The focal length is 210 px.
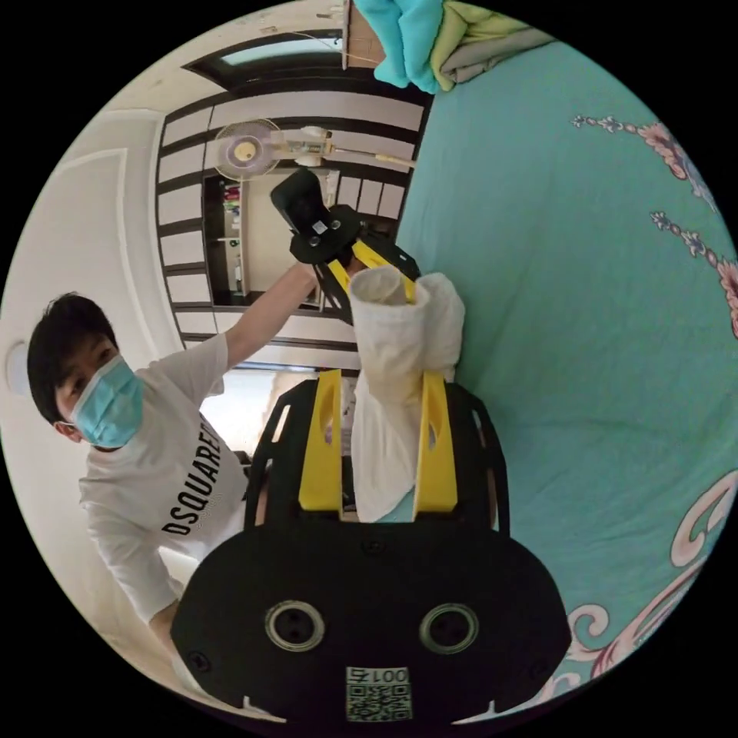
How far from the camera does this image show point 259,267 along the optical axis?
2.39 metres

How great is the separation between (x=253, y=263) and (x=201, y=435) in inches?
108.01

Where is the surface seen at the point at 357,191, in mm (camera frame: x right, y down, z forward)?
(-127, -1755, 1610)

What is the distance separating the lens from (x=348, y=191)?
159.8 centimetres

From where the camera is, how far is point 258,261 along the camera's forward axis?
2.33 m

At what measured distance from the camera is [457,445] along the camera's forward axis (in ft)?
0.25

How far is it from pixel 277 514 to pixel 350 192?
238.1cm

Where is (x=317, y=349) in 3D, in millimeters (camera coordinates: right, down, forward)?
(-796, -411, 3189)

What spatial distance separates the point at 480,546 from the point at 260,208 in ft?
9.55

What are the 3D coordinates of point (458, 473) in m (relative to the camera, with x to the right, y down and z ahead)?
(0.031, 0.034, 0.067)

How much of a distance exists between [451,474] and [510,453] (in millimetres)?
67

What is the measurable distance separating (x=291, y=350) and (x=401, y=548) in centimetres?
339.5

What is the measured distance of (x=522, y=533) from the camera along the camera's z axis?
81 millimetres

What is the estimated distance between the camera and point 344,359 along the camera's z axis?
3.38 metres

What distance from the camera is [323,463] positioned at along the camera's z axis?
0.07 meters

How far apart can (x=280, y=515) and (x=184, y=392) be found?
0.51 meters

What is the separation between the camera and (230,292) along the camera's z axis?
2465 mm

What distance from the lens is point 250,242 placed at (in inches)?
82.85
